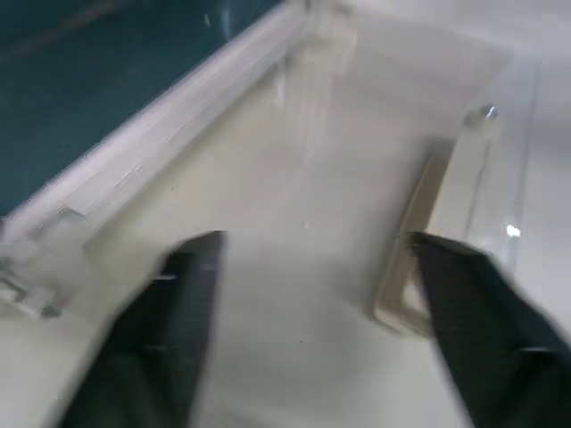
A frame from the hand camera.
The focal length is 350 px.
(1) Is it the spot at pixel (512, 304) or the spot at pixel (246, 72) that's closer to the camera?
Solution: the spot at pixel (512, 304)
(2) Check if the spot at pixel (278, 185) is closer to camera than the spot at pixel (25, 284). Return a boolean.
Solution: false
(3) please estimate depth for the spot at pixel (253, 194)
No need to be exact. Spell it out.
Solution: one hundred eighty-one millimetres
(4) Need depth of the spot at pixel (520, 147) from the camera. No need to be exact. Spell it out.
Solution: two hundred sixteen millimetres
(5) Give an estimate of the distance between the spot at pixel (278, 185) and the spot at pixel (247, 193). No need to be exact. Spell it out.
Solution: seventeen millimetres
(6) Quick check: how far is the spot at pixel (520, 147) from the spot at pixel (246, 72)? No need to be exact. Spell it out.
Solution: one hundred seventy-five millimetres
